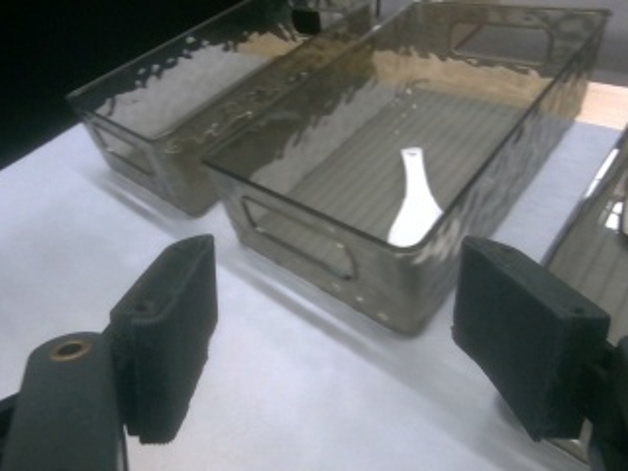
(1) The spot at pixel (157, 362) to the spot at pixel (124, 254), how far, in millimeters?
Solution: 296 mm.
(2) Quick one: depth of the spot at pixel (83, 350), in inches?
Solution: 2.4 in.
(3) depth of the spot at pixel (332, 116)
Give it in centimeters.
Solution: 35.0 cm.
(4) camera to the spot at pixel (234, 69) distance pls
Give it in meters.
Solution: 0.493 m.
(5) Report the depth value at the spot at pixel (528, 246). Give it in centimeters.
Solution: 26.8 cm.
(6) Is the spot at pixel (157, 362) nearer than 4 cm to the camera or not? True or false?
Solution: False.
